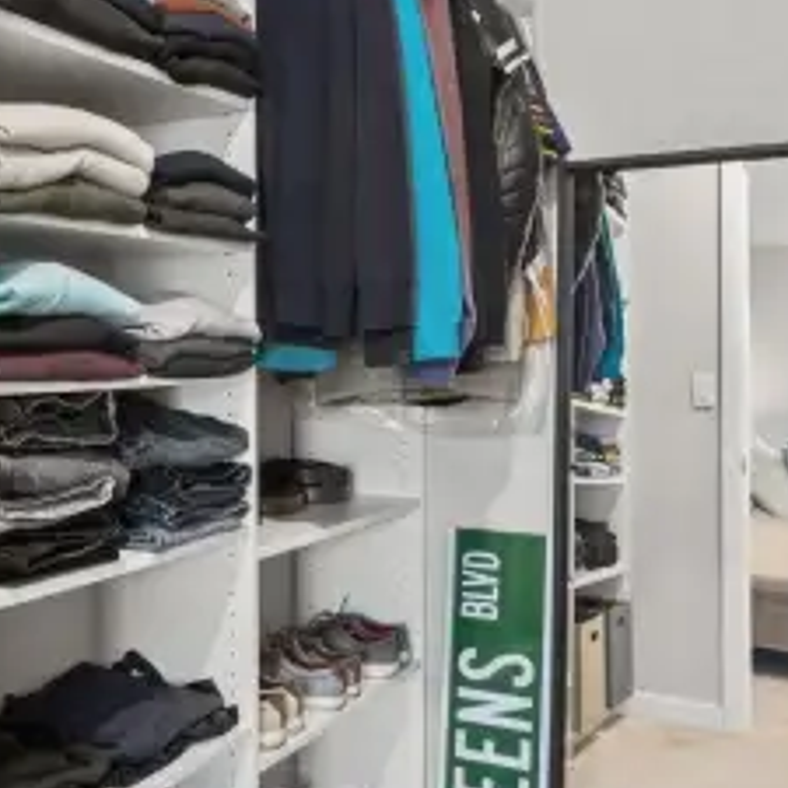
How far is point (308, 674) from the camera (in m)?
2.309
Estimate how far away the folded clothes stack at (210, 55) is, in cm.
173.8
